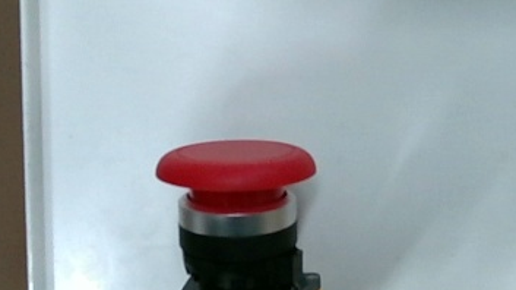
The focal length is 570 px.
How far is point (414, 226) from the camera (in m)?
0.18
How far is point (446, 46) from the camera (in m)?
0.17
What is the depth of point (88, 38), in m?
0.17
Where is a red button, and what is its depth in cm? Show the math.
Position in the image: (233, 176)
Edge pixels: (158, 176), (310, 176)
Size in pixels = 310 − 158 = 152 px
Physical size ≈ 3.8 cm
Distance from the camera = focal length × physical size / size in pixels = 570 × 3.8 / 152 = 14.2 cm
